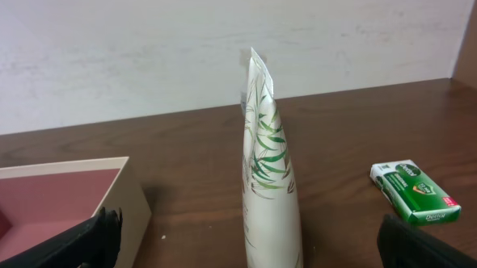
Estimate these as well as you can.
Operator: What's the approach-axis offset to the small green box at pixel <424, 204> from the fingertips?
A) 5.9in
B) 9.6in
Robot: A)
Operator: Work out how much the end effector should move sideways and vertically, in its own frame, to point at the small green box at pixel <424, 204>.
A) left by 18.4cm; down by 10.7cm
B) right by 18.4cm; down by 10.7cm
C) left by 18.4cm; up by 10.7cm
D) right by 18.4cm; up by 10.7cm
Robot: B)
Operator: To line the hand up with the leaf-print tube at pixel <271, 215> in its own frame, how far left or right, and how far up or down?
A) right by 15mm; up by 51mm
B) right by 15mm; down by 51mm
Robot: B)
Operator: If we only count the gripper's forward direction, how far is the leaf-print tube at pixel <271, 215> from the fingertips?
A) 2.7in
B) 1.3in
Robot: A)
